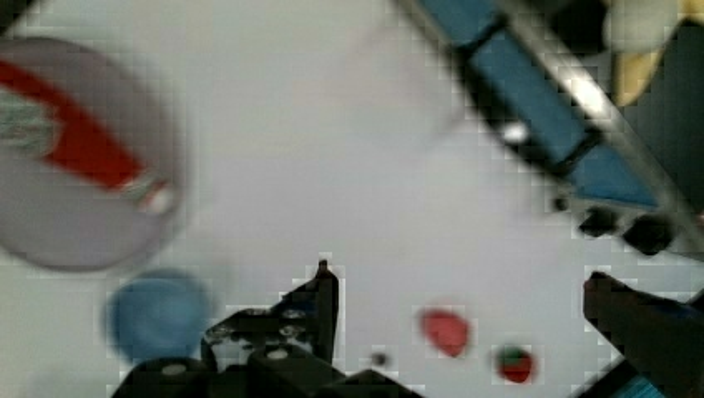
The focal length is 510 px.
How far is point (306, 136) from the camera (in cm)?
56.7
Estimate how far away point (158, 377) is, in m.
0.094
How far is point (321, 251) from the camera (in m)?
0.557
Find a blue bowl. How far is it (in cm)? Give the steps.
Position in the image: (156, 310)
Endpoints: (106, 322), (208, 309)
Span in the image = sqrt((208 - 106)^2 + (322 - 309)^2) = 103 px
True span: about 10.5 cm
Depth = focal length * true span / span in the image = 510 * 10.5 / 103 = 52.0 cm
